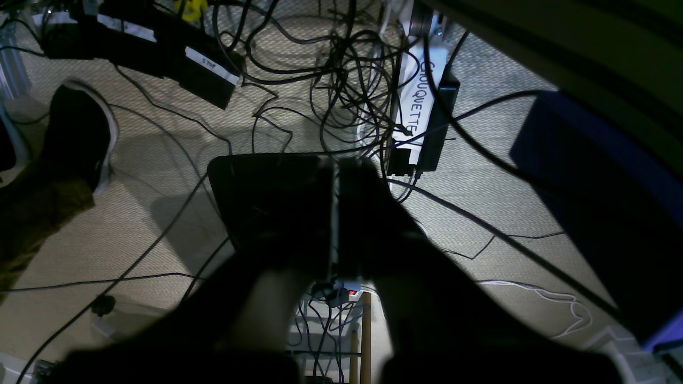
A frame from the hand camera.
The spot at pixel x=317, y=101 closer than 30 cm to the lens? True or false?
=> False
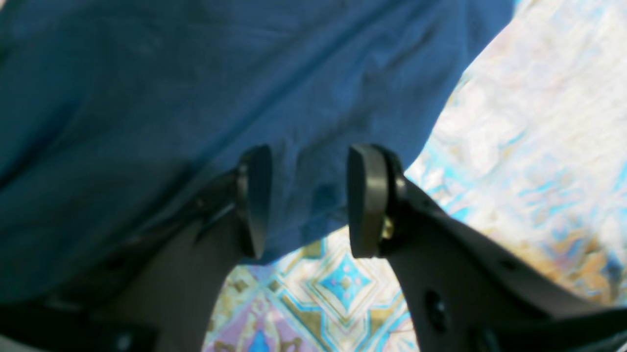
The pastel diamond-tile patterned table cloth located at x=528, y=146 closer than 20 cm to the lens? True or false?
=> False
